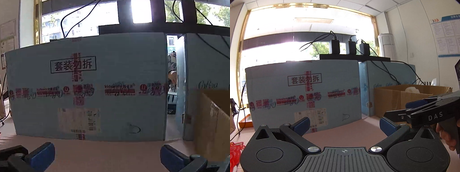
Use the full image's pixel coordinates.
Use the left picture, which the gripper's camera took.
Input: distance camera the desk at pixel (107, 161)
Tell me briefly.
Output: 356 mm.
Input: the blue carton at pixel (85, 90) how wide
Tell me briefly.
Output: About 275 mm, judging by the image.
Input: what is distance between the blue carton at pixel (85, 90) and the desk at pixel (107, 161)
Tell me briefly.
Output: The distance is about 187 mm.
